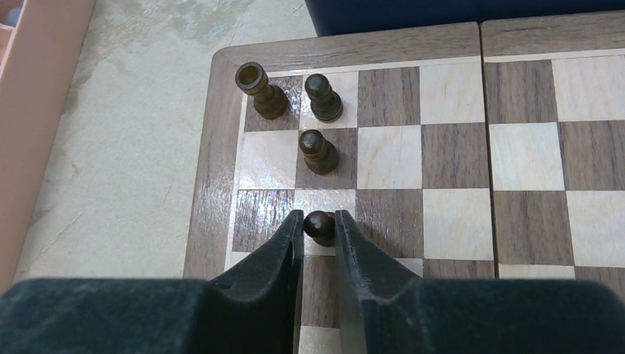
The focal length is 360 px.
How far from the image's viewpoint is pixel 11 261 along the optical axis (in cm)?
22.9

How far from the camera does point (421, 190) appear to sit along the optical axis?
0.158m

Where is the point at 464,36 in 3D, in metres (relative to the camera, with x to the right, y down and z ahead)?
(0.074, -0.068, 0.171)

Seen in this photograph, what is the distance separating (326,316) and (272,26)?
0.177m

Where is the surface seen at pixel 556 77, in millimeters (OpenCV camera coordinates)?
(110, -44, 156)

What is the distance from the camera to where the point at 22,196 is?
0.233m

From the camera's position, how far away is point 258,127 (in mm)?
187

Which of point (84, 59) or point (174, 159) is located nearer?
point (174, 159)

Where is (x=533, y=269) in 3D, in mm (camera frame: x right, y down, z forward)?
(89, 37, 140)

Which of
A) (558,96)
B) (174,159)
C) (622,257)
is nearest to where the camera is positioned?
(622,257)

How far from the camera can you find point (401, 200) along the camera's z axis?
0.524ft

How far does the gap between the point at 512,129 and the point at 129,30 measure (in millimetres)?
257

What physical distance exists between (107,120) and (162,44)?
0.064 meters

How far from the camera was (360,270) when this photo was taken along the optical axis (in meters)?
0.083

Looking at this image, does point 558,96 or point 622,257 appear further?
point 558,96

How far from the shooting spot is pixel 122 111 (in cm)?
24.3

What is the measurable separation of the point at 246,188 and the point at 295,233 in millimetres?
74

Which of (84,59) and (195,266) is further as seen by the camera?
(84,59)

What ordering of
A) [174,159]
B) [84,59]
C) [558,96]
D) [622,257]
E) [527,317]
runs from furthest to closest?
[84,59] > [174,159] > [558,96] > [622,257] > [527,317]

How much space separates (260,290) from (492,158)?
12.8 centimetres

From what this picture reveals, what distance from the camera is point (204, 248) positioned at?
17.7cm

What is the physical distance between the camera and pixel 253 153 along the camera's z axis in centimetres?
18.3

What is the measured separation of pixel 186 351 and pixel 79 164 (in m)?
0.255
